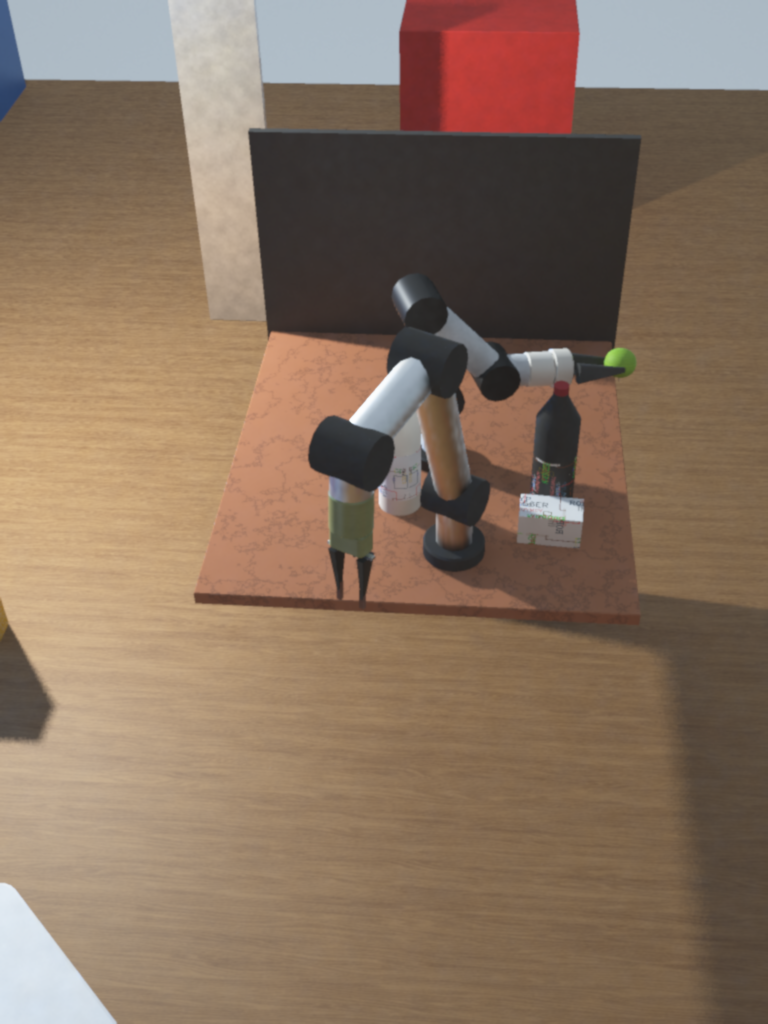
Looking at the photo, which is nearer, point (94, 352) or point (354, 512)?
point (354, 512)

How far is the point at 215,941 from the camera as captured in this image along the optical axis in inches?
105.00

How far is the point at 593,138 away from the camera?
260.1 centimetres

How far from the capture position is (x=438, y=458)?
211.5 cm

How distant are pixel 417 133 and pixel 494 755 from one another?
154.5 centimetres

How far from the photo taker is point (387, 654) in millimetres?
3319

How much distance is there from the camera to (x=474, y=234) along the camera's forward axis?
9.110 feet

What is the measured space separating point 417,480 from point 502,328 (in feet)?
2.278

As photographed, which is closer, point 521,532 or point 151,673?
point 521,532

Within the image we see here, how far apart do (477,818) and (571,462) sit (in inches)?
40.73

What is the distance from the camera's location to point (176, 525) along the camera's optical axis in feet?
12.320

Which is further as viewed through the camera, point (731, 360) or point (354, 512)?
point (731, 360)

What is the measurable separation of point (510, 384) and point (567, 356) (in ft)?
0.456

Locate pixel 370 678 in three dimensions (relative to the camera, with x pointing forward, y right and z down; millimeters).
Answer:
(3253, -37, 459)

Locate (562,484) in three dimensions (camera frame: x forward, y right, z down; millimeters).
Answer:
(2359, 357, -55)

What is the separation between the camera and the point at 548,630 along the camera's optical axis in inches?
132.99

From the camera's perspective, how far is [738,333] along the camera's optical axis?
4.548 meters
